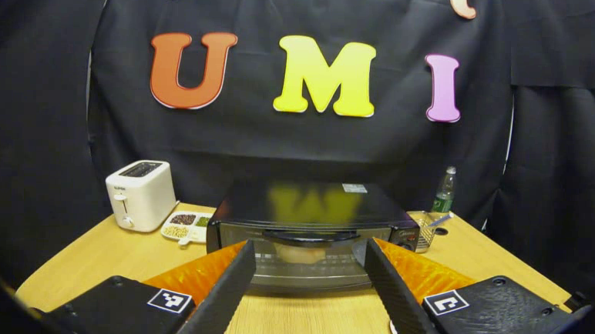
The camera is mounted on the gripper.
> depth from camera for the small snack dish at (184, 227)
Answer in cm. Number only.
52.3
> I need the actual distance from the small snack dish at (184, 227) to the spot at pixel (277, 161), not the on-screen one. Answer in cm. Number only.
35.4
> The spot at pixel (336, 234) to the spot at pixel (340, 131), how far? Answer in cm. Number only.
48.6
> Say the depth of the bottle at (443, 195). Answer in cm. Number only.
58.8
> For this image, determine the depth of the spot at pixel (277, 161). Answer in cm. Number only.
74.3
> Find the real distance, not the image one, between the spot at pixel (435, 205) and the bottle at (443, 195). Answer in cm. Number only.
4.6
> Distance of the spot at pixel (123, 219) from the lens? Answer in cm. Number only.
45.3
